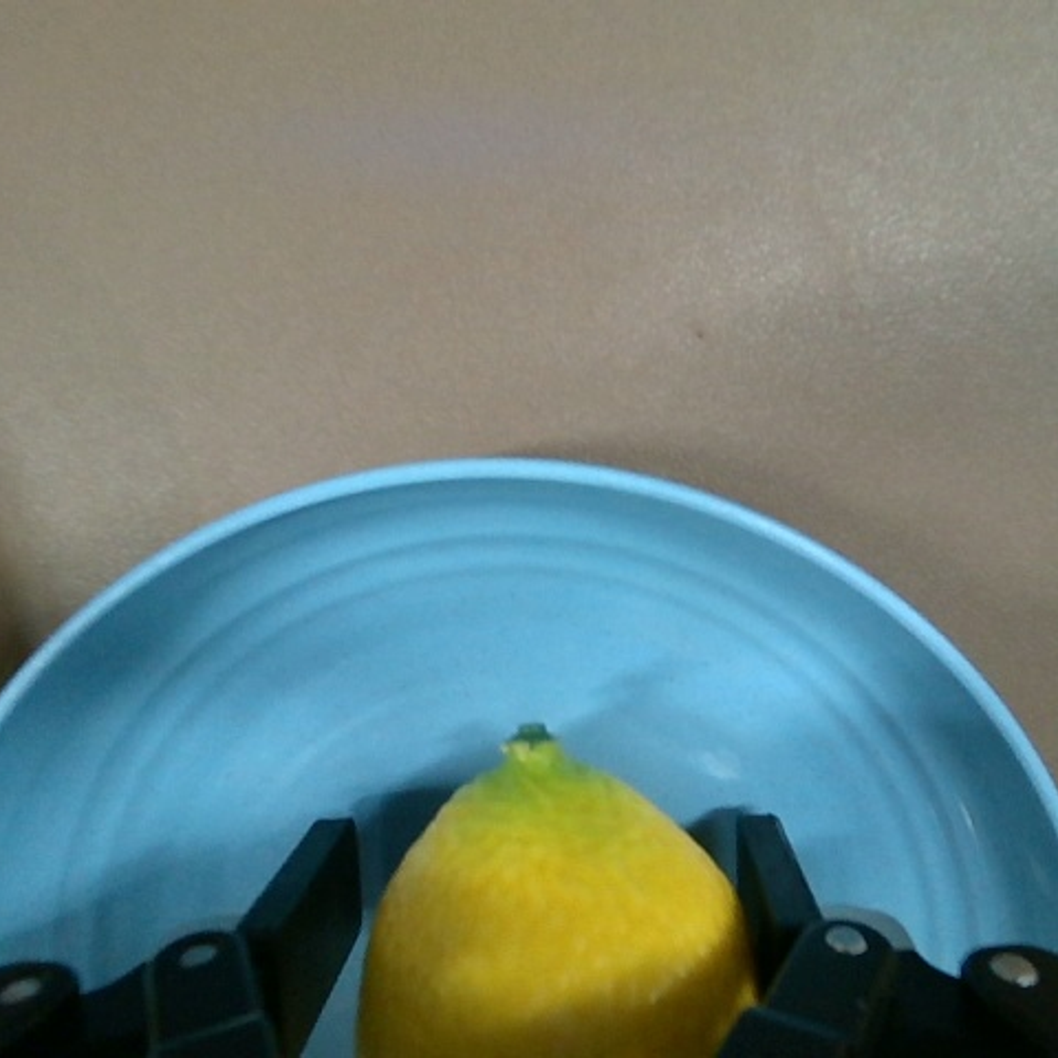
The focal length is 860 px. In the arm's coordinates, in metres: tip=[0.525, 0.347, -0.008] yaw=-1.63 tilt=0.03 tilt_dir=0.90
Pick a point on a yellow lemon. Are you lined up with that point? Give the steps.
Yellow lemon: pixel (556, 926)
Spot straight below the gripper: (548, 842)
Error right in the image: about 0.005 m
Error up in the image: about 0.012 m, ignoring height (the point only appears below the landing spot because of the viewpoint)
Image right, in the arm's axes = (cos(yaw), sin(yaw)) = (cos(-1.63), sin(-1.63)) = (-0.059, -0.998)
Image up, in the arm's axes = (-sin(yaw), cos(yaw)) = (0.998, -0.059)
Move = error right * image right + error up * image up = 0.005 * (-0.059, -0.998) + 0.012 * (0.998, -0.059) = (0.012, -0.006) m
Goal = tip + move = (0.525, 0.347) + (0.012, -0.006) = (0.537, 0.341) m
Distance to move = sqrt(0.012^2 + (-0.006)^2) = 0.013 m
Lined up (within 0.02 m)? 0.013 < 0.02, so yes
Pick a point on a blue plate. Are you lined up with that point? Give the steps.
Blue plate: pixel (556, 596)
Spot straight below the gripper: (548, 842)
Error right in the image: about 0.003 m
Error up in the image: about 0.050 m
Image right, in the arm's axes = (cos(yaw), sin(yaw)) = (cos(-1.63), sin(-1.63)) = (-0.059, -0.998)
Image up, in the arm's axes = (-sin(yaw), cos(yaw)) = (0.998, -0.059)
Move = error right * image right + error up * image up = 0.003 * (-0.059, -0.998) + 0.050 * (0.998, -0.059) = (0.050, -0.006) m
Goal = tip + move = (0.525, 0.347) + (0.050, -0.006) = (0.575, 0.341) m
Distance to move = sqrt(0.050^2 + (-0.006)^2) = 0.050 m
Lined up (within 0.02 m)? 0.050 >= 0.02, so no
